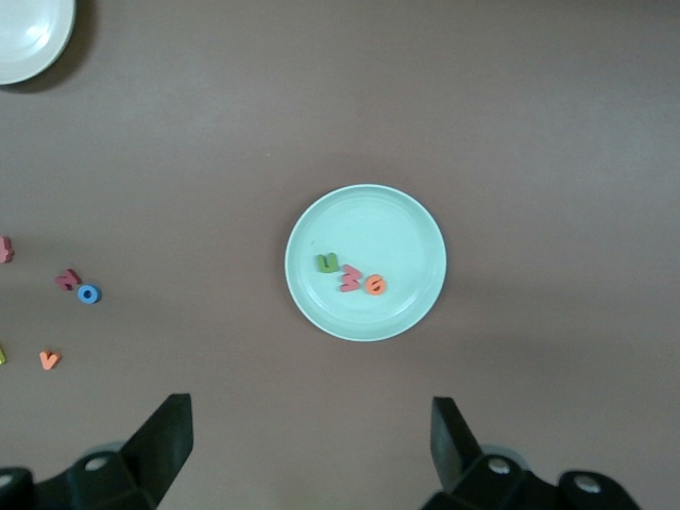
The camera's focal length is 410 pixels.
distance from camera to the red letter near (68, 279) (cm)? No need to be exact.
About 53 centimeters.
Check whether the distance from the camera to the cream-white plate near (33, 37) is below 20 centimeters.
no
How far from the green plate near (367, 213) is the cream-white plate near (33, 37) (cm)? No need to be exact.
About 44 centimeters, straight-line.
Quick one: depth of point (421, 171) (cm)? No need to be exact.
Its depth is about 51 centimeters.
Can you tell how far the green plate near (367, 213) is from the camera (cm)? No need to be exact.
Looks like 51 centimeters.
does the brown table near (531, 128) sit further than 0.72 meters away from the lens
no
